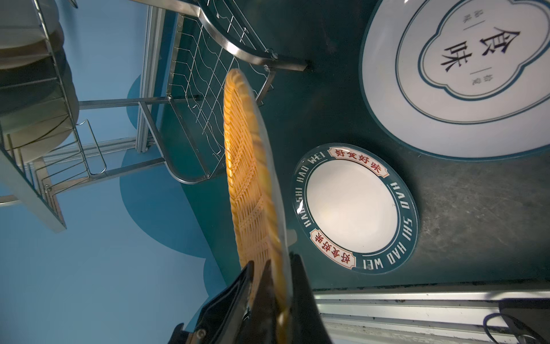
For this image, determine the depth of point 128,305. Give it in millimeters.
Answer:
632 millimeters
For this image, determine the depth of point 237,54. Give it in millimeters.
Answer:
220 millimeters
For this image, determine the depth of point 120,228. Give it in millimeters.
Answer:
707 millimeters
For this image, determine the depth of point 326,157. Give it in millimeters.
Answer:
308 millimeters
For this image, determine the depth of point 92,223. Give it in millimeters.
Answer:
672 millimeters
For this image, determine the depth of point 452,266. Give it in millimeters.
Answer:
241 millimeters
